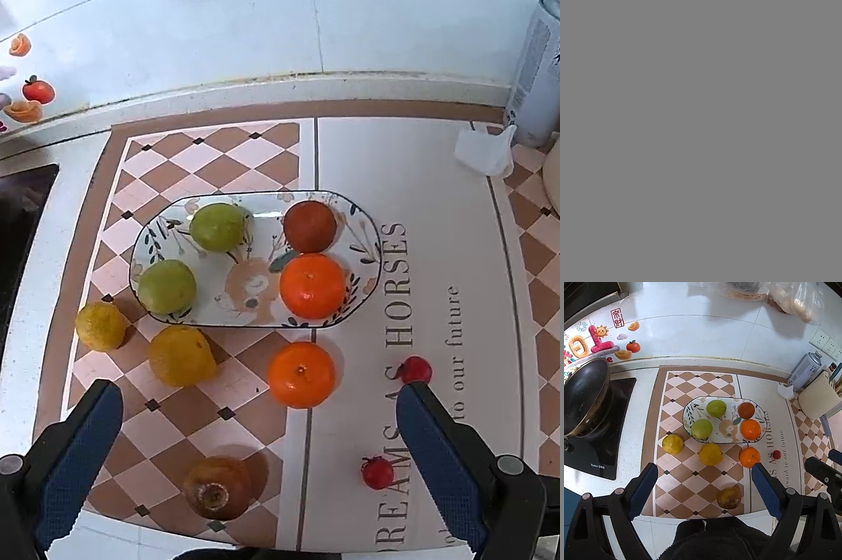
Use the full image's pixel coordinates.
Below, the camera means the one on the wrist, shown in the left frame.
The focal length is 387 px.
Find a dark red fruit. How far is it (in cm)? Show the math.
Location: (310, 227)
Edges: (282, 229), (338, 224)
Apparent size = √((338 − 282)² + (229 − 224)²) = 56 px
True size ≈ 5.6 cm
Depth = focal length × true size ÷ apparent size = 387 × 5.6 ÷ 56 = 38.7 cm
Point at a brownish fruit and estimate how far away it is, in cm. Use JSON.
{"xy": [216, 486], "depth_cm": 30.0}
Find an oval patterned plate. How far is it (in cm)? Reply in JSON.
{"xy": [360, 236], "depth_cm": 40.6}
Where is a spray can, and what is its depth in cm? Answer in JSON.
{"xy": [551, 61], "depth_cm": 29.7}
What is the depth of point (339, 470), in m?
0.335
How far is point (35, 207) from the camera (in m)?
0.550
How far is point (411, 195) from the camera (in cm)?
43.2
